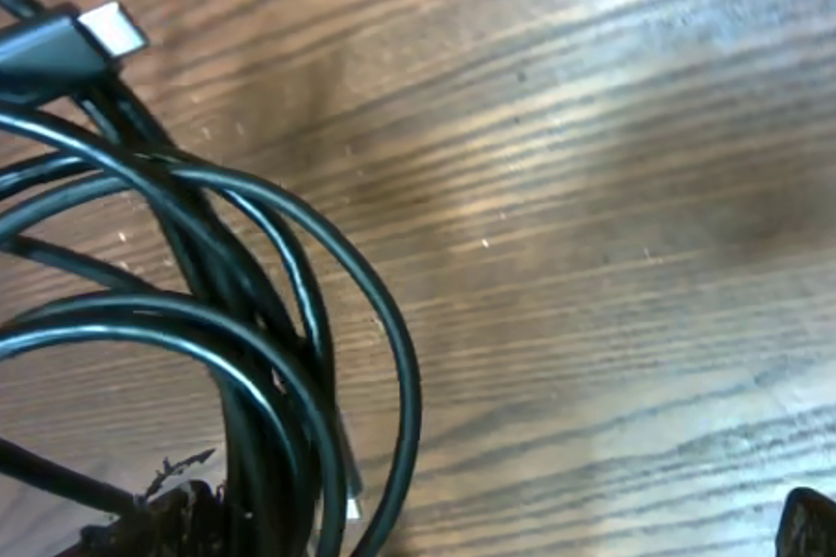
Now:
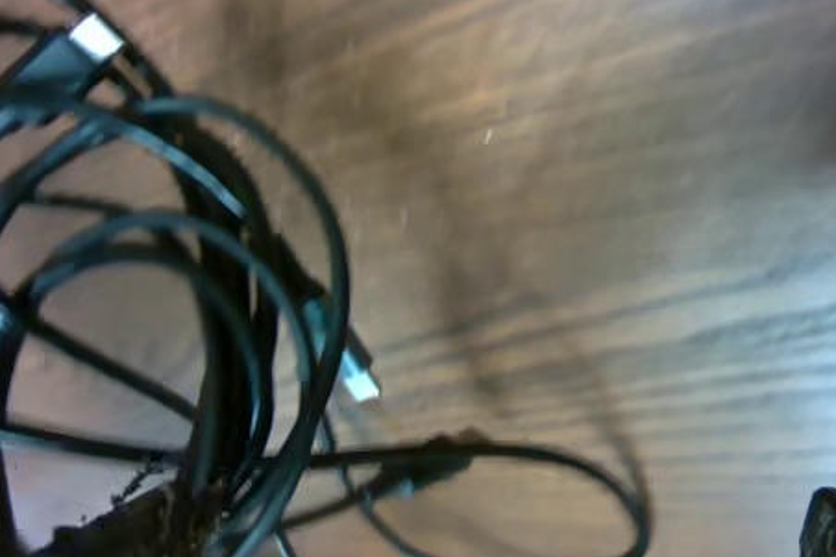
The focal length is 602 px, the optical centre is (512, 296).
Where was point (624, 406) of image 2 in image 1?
[608, 524]
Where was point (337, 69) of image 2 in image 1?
[336, 175]
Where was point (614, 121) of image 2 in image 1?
[612, 230]
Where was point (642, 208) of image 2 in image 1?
[635, 313]
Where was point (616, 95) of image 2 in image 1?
[614, 207]
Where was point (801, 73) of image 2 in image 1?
[783, 192]
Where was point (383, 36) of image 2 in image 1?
[389, 146]
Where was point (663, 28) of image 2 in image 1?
[659, 150]
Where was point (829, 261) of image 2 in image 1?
[814, 364]
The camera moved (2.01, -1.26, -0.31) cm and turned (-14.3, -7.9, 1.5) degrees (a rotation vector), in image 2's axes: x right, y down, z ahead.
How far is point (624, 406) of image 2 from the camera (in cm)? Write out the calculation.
Match in image 1: (608, 524)
Lens distortion: small
Corrected for the turn = (608, 524) rotated by (14.3, 7.9, -1.5) degrees = (691, 365)
Parallax in x = 691 - 624 = 67 px
Pixels from centre = 691 - 512 = 179 px
Depth = (focal length * move right - pixels from centre * move ahead) / parallax = (602 * 2.01 - 179 * (-0.31)) / 67 = (1210.02 - (-55.49)) / 67 = 1265.51 / 67 = 18.9 cm
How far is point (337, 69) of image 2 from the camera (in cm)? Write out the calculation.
Match in image 1: (336, 175)
Lens distortion: small
Corrected for the turn = (336, 175) rotated by (14.3, 7.9, -1.5) degrees = (407, 17)
Parallax in x = 407 - 337 = 70 px
Pixels from centre = 407 - 512 = -105 px
Depth = (focal length * move right - pixels from centre * move ahead) / parallax = (602 * 2.01 - (-105) * (-0.31)) / 70 = (1210.02 - 32.55) / 70 = 1177.47 / 70 = 16.8 cm
